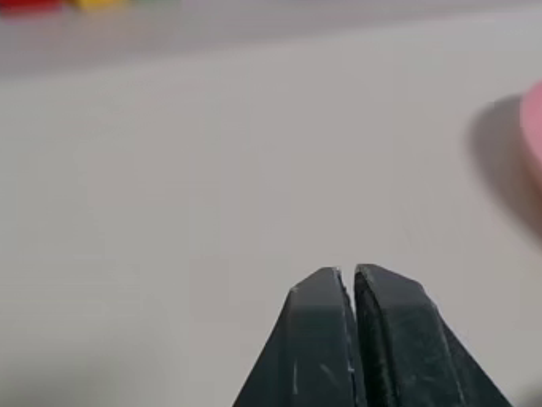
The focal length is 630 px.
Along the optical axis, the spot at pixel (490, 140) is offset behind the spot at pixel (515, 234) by 63 millimetres.
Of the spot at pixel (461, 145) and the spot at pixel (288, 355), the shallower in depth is the spot at pixel (288, 355).
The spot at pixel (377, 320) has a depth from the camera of 75 millimetres.
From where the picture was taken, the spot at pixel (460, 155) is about 337 millimetres away.
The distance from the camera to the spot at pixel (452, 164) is 329 millimetres.
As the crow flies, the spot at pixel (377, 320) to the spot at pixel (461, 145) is 288 millimetres.
